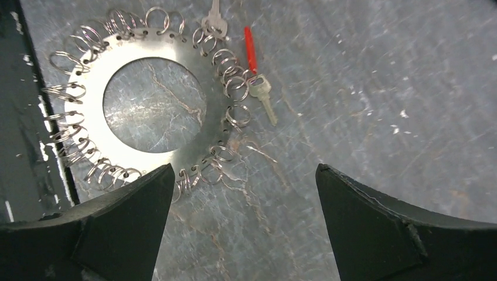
Tool tip moves 6cm along its heading. Still short of the key at (259, 90) afterwards? Answer: yes
Relative to my gripper, is the key at (259, 90) on the left or the right? Answer: right
